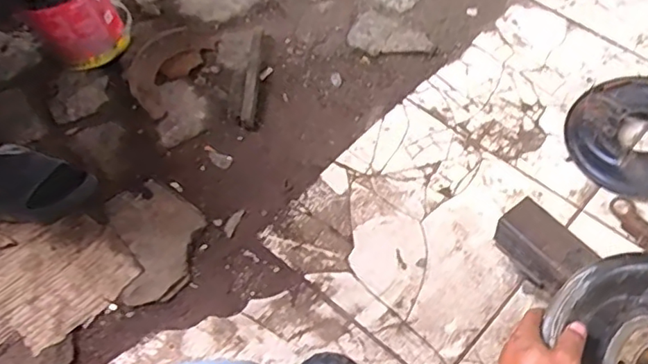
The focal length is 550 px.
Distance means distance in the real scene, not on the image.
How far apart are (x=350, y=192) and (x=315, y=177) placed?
0.074 metres

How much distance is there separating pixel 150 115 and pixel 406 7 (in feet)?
1.867

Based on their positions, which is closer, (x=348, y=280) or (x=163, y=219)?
(x=348, y=280)

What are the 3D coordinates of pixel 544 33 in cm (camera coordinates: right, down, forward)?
(47.5, -31.9, 115.5)

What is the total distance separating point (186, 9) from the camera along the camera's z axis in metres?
1.302

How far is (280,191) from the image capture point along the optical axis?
1.015 meters

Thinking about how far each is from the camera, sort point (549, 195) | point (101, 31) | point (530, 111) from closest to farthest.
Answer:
point (549, 195) → point (530, 111) → point (101, 31)

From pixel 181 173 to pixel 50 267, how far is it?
25.4 centimetres

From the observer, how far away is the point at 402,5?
4.041ft

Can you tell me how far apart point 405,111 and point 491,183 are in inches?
9.07

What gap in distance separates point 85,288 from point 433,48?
0.778 meters

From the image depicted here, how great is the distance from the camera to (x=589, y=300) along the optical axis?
0.500 meters

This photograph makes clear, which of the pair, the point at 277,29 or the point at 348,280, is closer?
the point at 348,280

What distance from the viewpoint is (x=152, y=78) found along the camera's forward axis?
1165 mm

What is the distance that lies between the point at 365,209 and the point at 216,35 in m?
0.536

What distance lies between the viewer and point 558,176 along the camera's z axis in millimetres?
954

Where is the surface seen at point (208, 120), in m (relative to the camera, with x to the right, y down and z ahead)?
(-0.211, -0.114, 1.126)

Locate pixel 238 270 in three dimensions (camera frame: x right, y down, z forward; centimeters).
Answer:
(-13.5, 14.7, 93.7)

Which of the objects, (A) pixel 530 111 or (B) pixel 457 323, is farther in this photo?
(A) pixel 530 111

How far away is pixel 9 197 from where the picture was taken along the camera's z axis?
97.3cm

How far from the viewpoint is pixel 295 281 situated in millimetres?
908

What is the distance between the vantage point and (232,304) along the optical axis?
89.6 cm

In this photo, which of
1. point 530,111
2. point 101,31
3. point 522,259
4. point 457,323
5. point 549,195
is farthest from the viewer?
point 101,31
